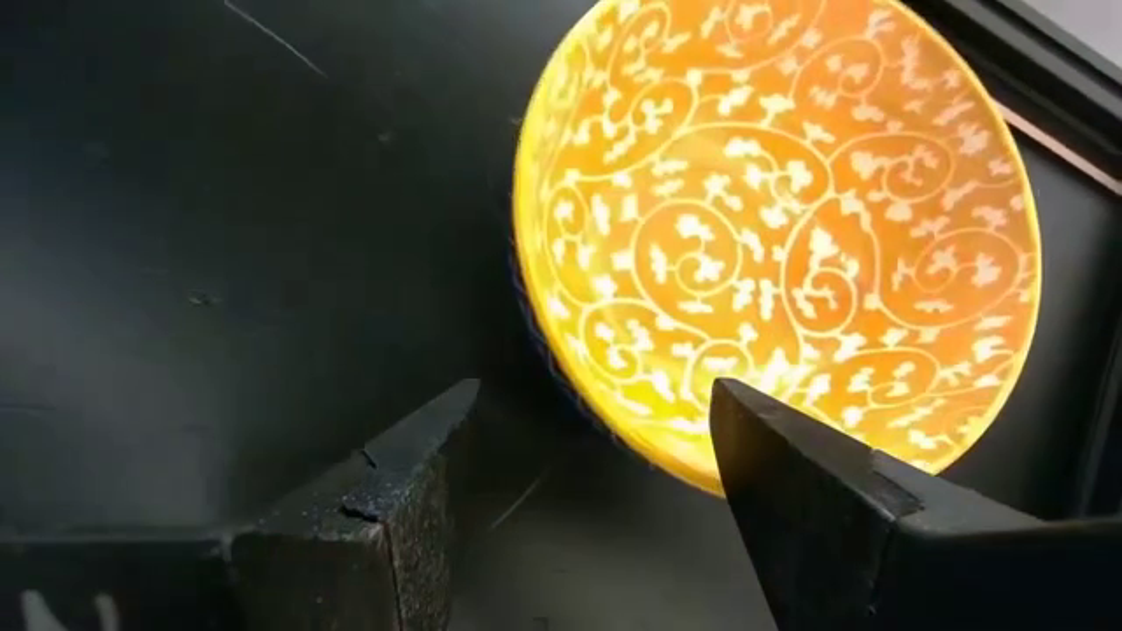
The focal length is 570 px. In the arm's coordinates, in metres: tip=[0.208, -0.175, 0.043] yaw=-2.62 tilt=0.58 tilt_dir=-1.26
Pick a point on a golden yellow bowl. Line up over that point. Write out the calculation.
Golden yellow bowl: pixel (777, 233)
Where the gripper would land: (613, 412)
Gap right in the image ≈ 0.056 m
Gap up in the image ≈ 0.052 m
Image right, in the arm's axes = (cos(yaw), sin(yaw)) = (cos(-2.62), sin(-2.62)) = (-0.867, -0.498)
Image up, in the arm's axes = (-sin(yaw), cos(yaw)) = (0.498, -0.867)
Move = gap right × image right + gap up × image up = 0.056 × (-0.867, -0.498) + 0.052 × (0.498, -0.867) = (-0.023, -0.073) m
Target = tip + move = (0.208, -0.175) + (-0.023, -0.073) = (0.185, -0.248) m
Distance to move = √((-0.023)² + (-0.073)²) = 0.077 m
Lined up before moving (within 0.02 m)? 0.077 ≥ 0.02, so no
